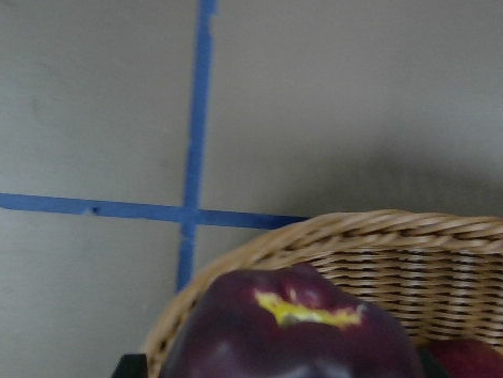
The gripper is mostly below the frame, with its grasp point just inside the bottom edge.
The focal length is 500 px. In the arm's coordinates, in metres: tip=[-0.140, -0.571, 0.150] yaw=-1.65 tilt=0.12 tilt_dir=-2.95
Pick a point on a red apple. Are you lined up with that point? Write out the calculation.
Red apple: pixel (483, 373)
Going straight down, the gripper lands at: (272, 367)
Gap right in the picture ≈ 0.131 m
Gap up in the picture ≈ -0.076 m
Picture right, in the arm's axes = (cos(yaw), sin(yaw)) = (cos(-1.65), sin(-1.65)) = (-0.079, -0.997)
Picture up, in the arm's axes = (-sin(yaw), cos(yaw)) = (0.997, -0.079)
Move = gap right * picture right + gap up * picture up = 0.131 * (-0.079, -0.997) + (-0.076) * (0.997, -0.079) = (-0.086, -0.125) m
New position = tip + move = (-0.140, -0.571) + (-0.086, -0.125) = (-0.226, -0.696) m
Length of the move = sqrt((-0.086)^2 + (-0.125)^2) = 0.152 m
Lined up (within 0.02 m)? 0.152 >= 0.02, so no
